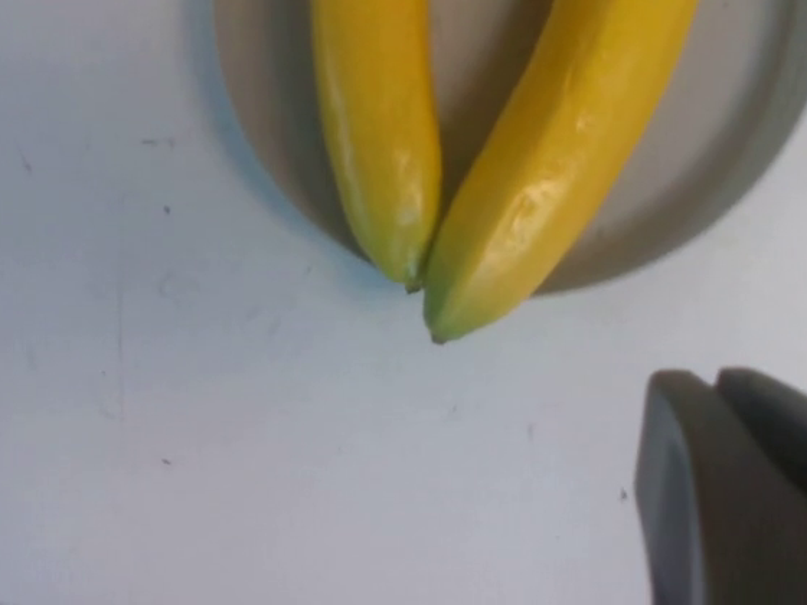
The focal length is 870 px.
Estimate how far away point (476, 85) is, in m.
0.271
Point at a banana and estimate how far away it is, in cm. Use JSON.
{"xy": [569, 128], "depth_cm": 22.2}
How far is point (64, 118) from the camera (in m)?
0.296
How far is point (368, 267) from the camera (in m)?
0.282
